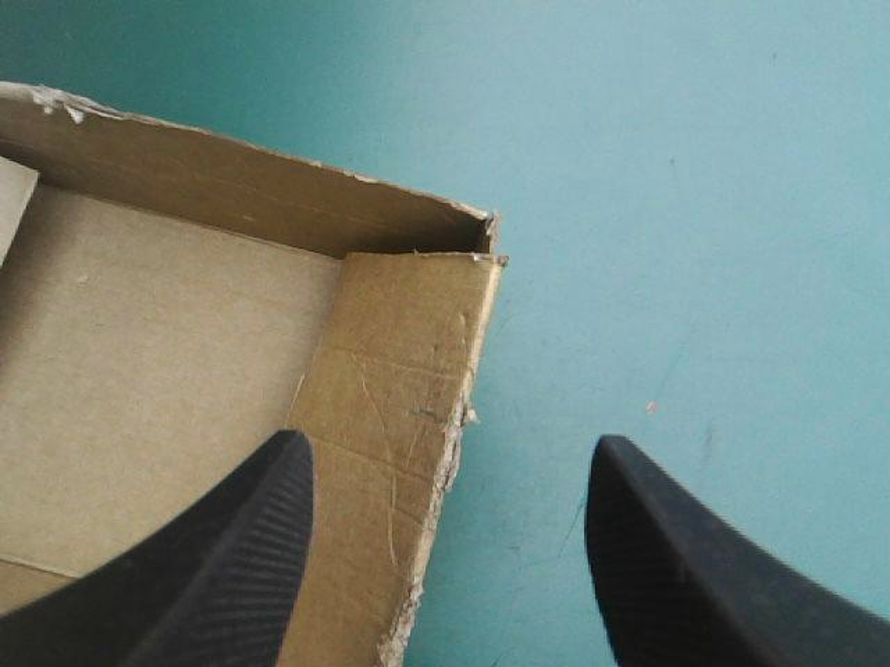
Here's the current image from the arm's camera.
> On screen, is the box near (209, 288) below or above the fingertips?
above
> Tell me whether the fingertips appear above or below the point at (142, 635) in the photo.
above
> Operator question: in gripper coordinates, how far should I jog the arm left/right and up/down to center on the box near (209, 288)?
109 mm to the left, 33 mm down
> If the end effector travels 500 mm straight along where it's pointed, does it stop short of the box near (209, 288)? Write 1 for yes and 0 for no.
0
